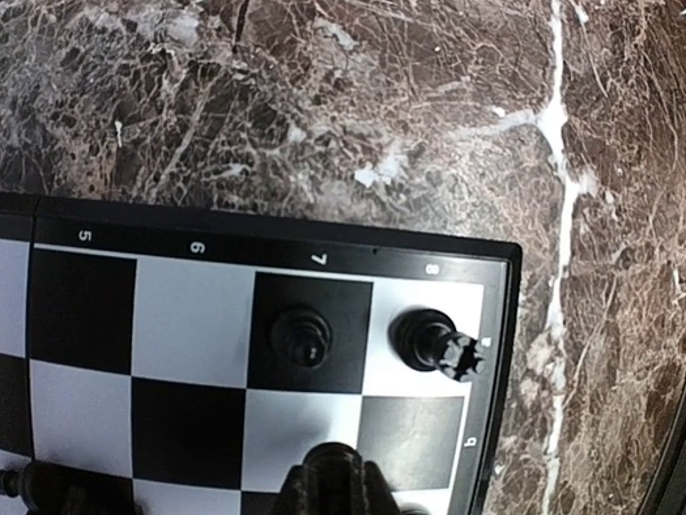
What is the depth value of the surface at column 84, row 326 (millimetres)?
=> 106 millimetres.
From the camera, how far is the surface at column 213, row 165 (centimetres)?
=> 12.7 centimetres.
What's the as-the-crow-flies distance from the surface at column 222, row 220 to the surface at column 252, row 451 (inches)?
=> 2.5 inches.
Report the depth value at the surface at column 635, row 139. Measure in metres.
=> 0.157 metres.
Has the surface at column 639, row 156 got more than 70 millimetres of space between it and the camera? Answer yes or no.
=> Yes.
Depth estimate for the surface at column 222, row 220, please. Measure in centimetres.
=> 11.3 centimetres.
